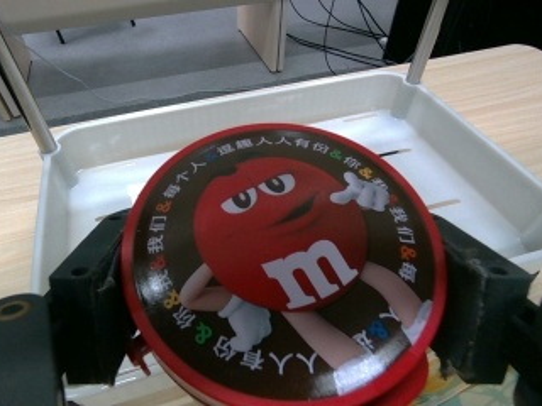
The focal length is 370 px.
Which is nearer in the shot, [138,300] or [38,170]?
[138,300]

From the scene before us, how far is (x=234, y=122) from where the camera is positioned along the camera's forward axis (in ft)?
1.048

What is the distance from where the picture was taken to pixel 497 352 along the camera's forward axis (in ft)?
0.243

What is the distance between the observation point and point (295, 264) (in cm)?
7.5

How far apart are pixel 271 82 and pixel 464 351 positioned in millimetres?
1758

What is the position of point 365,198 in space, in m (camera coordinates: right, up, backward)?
(0.021, 0.001, -0.085)

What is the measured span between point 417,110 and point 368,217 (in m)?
0.292

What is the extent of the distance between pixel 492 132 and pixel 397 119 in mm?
147

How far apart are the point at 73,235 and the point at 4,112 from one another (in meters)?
1.615

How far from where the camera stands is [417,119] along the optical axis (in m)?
0.341

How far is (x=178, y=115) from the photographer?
0.978 ft

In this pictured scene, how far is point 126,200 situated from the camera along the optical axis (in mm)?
273

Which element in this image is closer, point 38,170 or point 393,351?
point 393,351

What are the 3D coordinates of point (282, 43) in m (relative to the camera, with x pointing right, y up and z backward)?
(0.047, 0.731, -1.686)

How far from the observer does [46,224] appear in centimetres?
21.4

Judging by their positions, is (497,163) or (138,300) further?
(497,163)

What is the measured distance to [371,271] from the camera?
76mm

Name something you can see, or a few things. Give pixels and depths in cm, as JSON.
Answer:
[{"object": "tin", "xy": [278, 261], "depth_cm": 7.5}]
